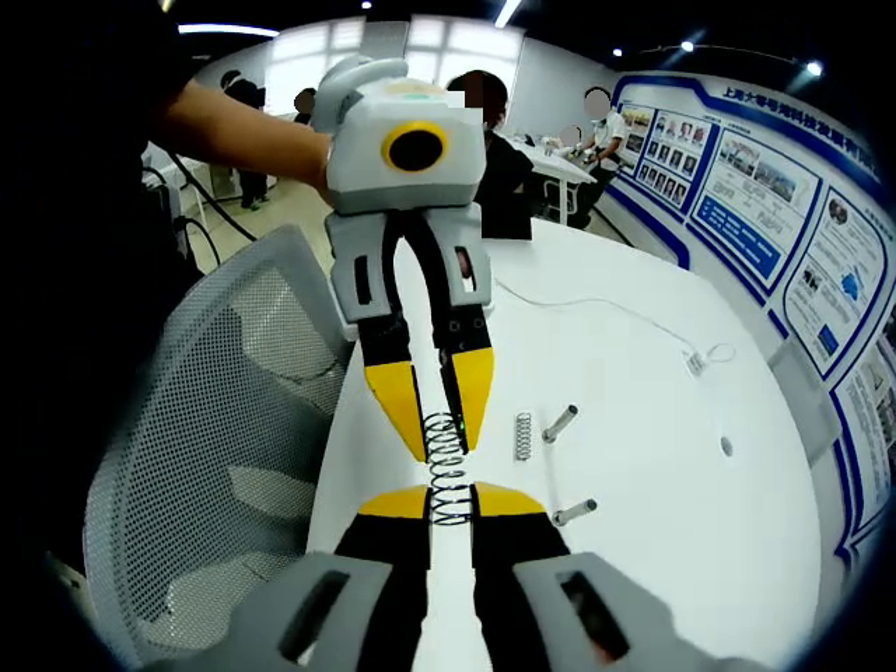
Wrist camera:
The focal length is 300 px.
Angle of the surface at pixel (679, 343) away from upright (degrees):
90
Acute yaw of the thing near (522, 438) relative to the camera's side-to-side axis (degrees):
83
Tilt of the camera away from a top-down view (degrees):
45
